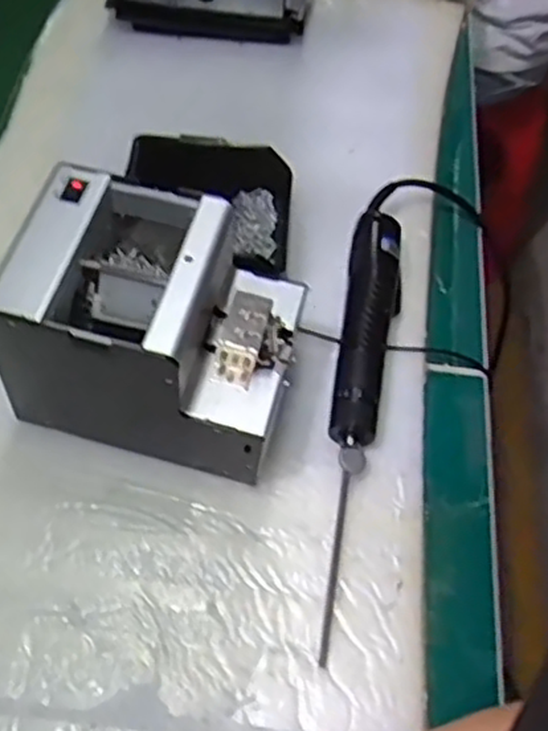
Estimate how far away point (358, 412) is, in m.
0.534
